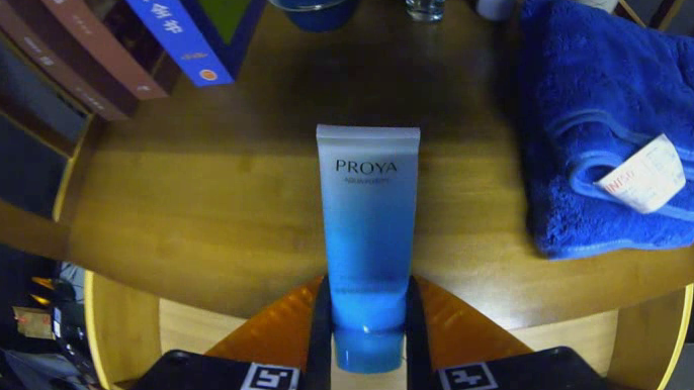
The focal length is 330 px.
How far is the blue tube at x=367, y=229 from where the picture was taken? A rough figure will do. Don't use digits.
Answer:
one hundred fourteen millimetres
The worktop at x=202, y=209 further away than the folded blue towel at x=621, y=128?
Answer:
yes
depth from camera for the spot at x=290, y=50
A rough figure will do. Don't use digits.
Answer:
two hundred forty-one millimetres
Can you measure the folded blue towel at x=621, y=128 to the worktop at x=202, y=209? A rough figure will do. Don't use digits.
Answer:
two hundred forty-six millimetres
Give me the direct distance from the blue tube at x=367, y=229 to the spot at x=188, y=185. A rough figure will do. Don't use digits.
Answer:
one hundred fifty-eight millimetres
